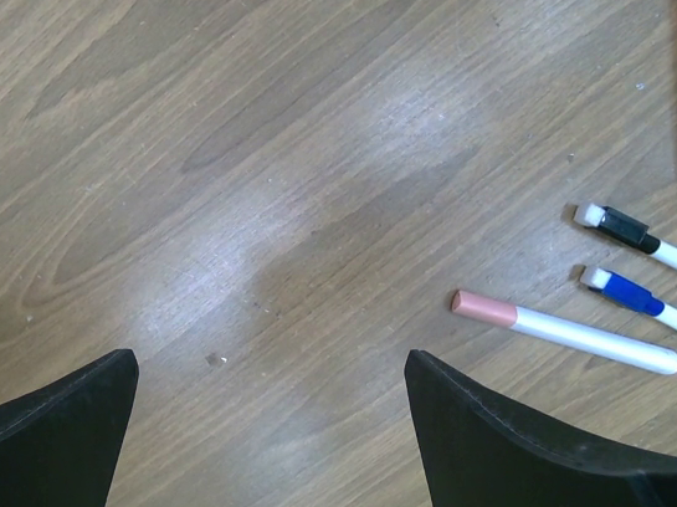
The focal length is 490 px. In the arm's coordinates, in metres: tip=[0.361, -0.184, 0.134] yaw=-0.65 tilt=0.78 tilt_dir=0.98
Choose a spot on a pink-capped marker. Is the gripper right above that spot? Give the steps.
Pink-capped marker: at (636, 353)
Spot straight below the gripper: (291, 314)
Error right in the image ~ 0.177 m
Error up in the image ~ -0.020 m
Image right, in the arm's axes = (cos(yaw), sin(yaw)) = (cos(-0.65), sin(-0.65)) = (0.796, -0.605)
Image up, in the arm's axes = (-sin(yaw), cos(yaw)) = (0.605, 0.796)
Move = error right * image right + error up * image up = 0.177 * (0.796, -0.605) + (-0.020) * (0.605, 0.796) = (0.129, -0.123) m
New position = tip + move = (0.361, -0.184) + (0.129, -0.123) = (0.490, -0.307) m
Distance to move = sqrt(0.129**2 + (-0.123)**2) = 0.178 m
Lined up (within 0.02 m)? 0.178 >= 0.02, so no
